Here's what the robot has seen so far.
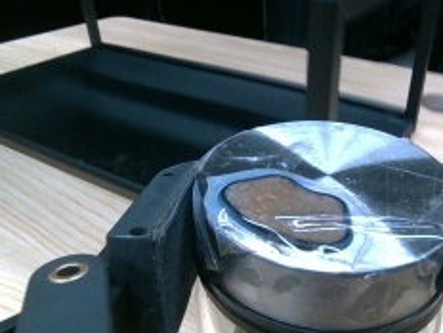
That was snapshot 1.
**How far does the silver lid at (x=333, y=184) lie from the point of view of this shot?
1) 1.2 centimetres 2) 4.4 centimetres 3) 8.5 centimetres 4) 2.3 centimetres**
3

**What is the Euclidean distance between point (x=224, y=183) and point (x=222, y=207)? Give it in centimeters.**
0.8 centimetres

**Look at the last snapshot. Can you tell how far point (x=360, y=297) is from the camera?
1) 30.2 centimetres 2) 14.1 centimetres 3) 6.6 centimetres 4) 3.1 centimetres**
3

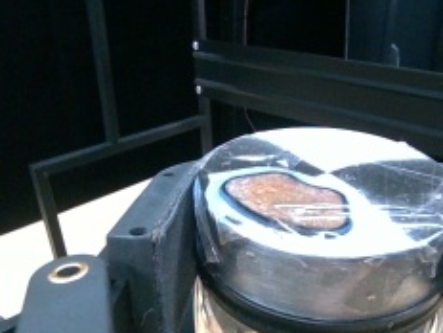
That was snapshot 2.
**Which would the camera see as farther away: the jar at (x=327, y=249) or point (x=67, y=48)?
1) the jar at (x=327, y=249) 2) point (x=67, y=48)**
2

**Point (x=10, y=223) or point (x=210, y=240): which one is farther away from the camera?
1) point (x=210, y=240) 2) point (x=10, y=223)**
2

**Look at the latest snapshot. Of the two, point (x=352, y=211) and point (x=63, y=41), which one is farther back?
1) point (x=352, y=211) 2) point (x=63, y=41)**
2

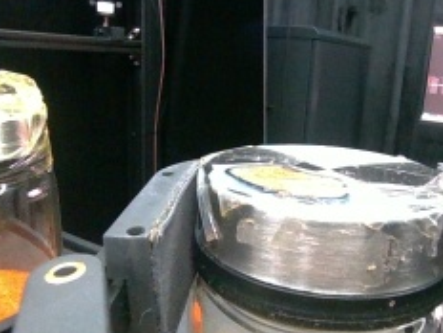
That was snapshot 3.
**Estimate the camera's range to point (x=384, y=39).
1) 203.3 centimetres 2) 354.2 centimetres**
1

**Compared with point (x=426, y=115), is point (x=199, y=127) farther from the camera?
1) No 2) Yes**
1

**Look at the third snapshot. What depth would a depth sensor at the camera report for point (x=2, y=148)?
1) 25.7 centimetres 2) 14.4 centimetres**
2

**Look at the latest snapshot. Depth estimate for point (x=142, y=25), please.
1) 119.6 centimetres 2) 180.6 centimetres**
1

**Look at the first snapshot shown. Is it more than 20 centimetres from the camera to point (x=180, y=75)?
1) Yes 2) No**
1

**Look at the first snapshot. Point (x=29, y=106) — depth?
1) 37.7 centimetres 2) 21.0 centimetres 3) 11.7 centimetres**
1

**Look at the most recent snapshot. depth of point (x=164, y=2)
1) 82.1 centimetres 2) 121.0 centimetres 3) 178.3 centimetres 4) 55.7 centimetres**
2

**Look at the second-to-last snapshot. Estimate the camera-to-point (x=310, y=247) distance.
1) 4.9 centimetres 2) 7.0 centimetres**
2

